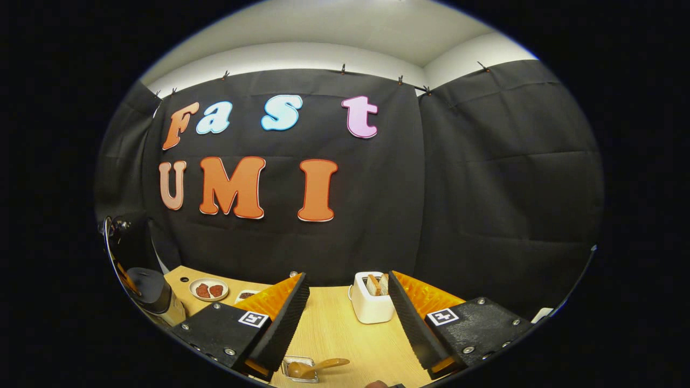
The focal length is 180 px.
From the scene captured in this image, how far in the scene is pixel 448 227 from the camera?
73.1cm

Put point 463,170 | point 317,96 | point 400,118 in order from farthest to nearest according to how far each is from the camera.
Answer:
1. point 400,118
2. point 317,96
3. point 463,170

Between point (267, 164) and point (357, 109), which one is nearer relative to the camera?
point (267, 164)

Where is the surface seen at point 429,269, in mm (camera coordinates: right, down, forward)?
(449, 436, 771)

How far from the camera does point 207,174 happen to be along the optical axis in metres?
0.645

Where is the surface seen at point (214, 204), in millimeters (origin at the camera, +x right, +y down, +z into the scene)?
(-647, 37, 668)

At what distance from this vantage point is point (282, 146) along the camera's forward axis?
0.744 m

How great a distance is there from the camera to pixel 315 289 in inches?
27.57

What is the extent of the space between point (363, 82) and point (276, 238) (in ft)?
3.736

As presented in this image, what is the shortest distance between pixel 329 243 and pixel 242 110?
0.930 m

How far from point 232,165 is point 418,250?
1.109m

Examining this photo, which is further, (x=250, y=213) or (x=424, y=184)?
(x=424, y=184)

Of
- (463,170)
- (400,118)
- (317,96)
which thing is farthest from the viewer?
(400,118)

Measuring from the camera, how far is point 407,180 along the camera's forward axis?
890 mm

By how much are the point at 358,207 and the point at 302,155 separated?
394 millimetres

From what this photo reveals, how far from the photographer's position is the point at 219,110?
0.649 meters

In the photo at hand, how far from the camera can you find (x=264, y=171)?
726 mm

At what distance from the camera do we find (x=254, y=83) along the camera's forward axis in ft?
2.291

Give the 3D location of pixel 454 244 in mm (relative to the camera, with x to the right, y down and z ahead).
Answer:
(516, 253, 673)

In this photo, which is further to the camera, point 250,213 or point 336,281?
point 336,281

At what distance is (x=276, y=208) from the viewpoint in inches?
29.44

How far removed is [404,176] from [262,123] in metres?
0.807

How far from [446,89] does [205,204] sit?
161.9cm
